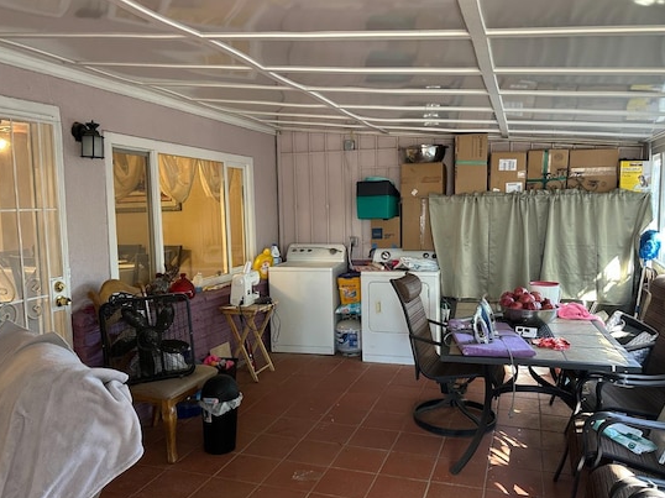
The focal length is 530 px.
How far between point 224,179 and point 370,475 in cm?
323

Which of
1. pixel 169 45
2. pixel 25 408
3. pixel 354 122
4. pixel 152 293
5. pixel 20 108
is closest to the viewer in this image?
pixel 25 408

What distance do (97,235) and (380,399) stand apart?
246cm

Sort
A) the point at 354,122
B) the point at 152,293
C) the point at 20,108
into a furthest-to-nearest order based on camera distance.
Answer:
1. the point at 354,122
2. the point at 152,293
3. the point at 20,108

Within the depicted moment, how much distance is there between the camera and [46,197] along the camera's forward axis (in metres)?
3.34

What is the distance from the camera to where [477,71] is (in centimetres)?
259

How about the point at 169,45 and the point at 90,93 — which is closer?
the point at 169,45

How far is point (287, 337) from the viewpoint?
5646 millimetres

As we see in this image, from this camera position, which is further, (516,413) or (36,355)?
(516,413)

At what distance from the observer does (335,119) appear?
480 centimetres

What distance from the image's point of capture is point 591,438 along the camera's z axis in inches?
95.4

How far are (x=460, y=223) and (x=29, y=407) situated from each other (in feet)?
14.4

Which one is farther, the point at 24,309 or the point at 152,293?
the point at 152,293

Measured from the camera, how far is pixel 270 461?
10.9 ft

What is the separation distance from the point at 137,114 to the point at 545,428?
3.74m

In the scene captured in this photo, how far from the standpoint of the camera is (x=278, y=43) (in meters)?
2.39

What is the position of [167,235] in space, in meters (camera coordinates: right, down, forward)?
(-1.40, -0.11, 4.57)

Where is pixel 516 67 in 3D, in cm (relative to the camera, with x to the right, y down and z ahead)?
(88, -87, 252)

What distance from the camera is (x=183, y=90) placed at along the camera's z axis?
3.91 meters

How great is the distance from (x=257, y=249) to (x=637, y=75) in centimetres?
410

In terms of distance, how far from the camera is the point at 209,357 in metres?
4.35

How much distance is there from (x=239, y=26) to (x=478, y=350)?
1990 mm

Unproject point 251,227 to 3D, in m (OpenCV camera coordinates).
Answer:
(-0.86, -0.22, 5.71)
